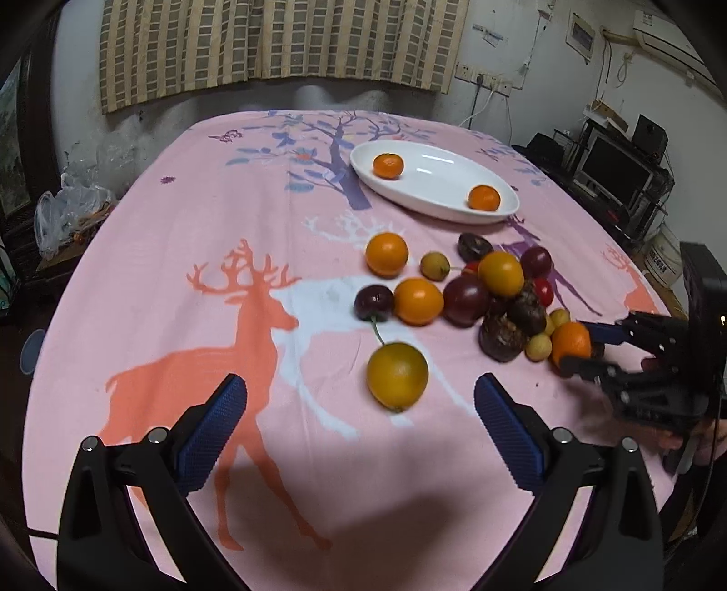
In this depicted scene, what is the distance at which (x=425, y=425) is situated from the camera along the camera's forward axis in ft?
0.523

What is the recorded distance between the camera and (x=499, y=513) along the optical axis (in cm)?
11.7

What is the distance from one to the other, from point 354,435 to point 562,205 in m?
0.593

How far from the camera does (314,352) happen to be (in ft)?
0.607

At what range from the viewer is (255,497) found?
11.7cm

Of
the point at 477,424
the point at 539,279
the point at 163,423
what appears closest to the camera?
the point at 163,423

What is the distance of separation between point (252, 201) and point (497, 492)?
1.162ft

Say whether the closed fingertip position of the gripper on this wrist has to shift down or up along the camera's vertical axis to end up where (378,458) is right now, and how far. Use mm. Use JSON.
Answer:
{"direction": "down", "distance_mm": 57}

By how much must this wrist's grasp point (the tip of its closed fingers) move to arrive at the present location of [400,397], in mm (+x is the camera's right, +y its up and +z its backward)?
(24, -21, -21)

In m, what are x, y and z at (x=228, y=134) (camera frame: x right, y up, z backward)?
(-0.264, 0.331, -0.445)

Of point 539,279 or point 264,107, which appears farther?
point 264,107

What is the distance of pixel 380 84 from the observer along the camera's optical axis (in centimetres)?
90.2

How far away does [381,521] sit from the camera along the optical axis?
11.7 cm

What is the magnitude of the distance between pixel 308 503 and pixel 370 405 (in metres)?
0.072

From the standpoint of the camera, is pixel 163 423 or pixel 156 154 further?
pixel 156 154

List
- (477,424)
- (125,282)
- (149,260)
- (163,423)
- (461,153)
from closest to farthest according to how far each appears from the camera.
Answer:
1. (163,423)
2. (477,424)
3. (125,282)
4. (149,260)
5. (461,153)

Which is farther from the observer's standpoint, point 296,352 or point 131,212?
point 131,212

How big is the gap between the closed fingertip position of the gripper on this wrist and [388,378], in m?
0.029

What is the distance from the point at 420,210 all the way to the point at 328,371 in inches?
8.26

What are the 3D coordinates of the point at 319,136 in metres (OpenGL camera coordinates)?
(-0.078, 0.314, -0.469)

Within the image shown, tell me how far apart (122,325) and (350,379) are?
0.615 ft

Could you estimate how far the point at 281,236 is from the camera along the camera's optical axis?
0.259 metres

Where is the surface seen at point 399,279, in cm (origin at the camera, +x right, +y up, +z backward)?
(3.5, 1.8, -24.5)

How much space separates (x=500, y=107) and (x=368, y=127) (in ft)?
3.357

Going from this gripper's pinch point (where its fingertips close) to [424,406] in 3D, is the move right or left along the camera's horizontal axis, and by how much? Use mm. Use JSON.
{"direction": "right", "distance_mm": 42}

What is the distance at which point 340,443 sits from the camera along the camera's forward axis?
0.146 metres

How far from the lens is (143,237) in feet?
0.746
